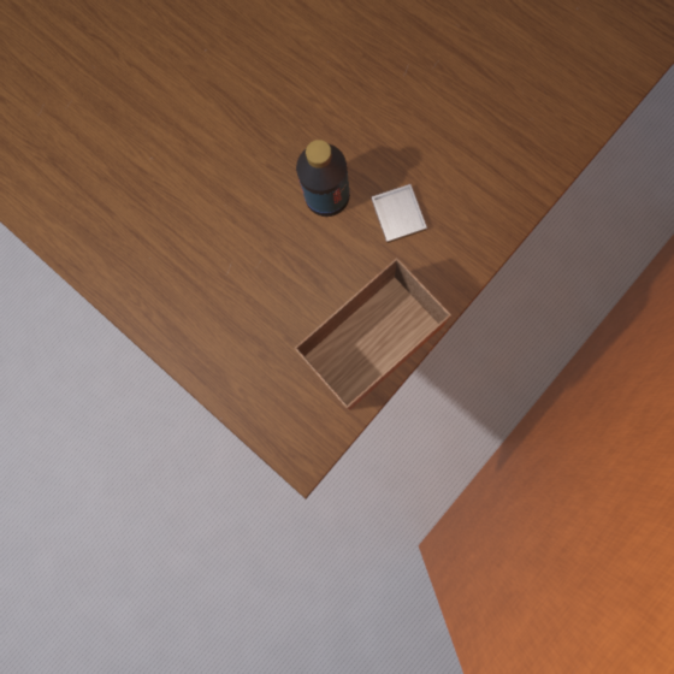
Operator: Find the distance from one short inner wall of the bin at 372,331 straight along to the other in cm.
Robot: Approx. 16.5 centimetres
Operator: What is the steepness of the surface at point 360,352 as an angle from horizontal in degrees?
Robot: Approx. 0 degrees
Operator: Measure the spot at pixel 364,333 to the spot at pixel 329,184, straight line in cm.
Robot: Approx. 20.3 centimetres
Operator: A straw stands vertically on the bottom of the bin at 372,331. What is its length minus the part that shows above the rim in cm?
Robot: Approx. 8.4 centimetres
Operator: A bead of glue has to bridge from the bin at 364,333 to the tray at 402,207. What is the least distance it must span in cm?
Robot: Approx. 4.8 centimetres
